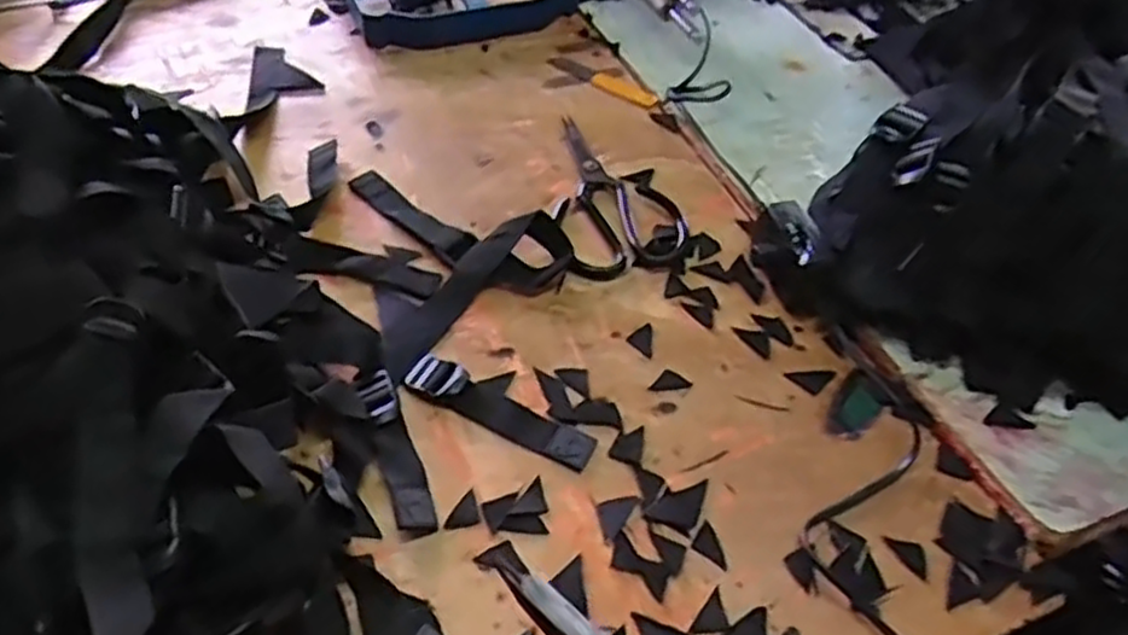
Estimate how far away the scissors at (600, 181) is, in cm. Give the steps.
Opposite edges: (573, 119), (573, 273)
Physical span across the view: about 12.0 cm
Span in the image = 273 - 119 = 154 px
Focal length: about 860 px
Distance from the camera = focal length * physical span / span in the image = 860 * 12.0 / 154 = 67.0 cm
